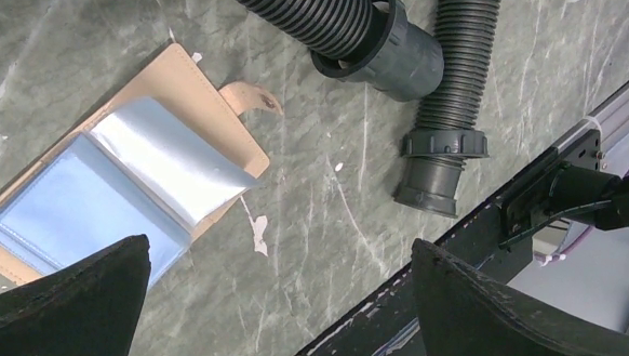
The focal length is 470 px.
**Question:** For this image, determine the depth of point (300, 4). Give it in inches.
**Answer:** Around 10.5in.

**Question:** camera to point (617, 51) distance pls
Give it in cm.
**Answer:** Roughly 60.3cm from the viewpoint.

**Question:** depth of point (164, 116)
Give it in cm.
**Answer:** About 26.8cm from the camera.

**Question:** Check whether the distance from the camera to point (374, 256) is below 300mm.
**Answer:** No

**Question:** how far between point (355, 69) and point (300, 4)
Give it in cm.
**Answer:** I'd say 5.3cm.

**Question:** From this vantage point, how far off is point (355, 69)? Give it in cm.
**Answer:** 29.5cm.

